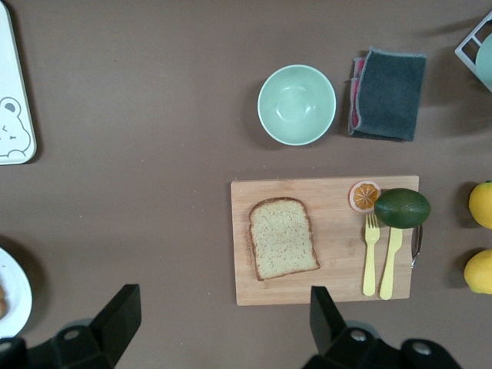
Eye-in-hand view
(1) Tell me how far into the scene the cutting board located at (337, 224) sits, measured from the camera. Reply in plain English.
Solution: The cutting board located at (337, 224) sits about 0.532 m away.
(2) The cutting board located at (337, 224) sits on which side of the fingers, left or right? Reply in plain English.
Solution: The cutting board located at (337, 224)? right.
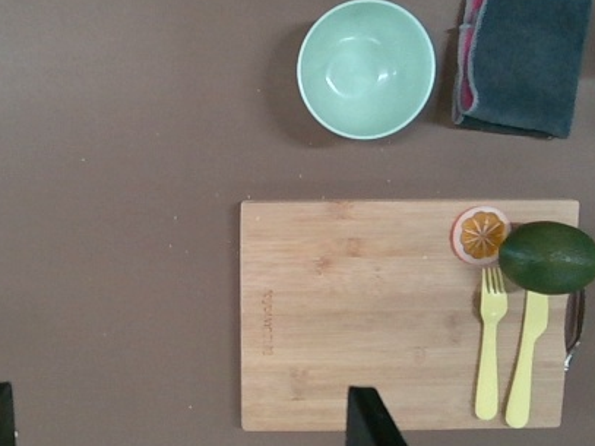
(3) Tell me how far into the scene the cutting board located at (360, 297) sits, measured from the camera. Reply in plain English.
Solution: The cutting board located at (360, 297) sits about 0.558 m away.
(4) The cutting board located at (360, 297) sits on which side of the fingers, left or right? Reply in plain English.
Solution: The cutting board located at (360, 297)? right.
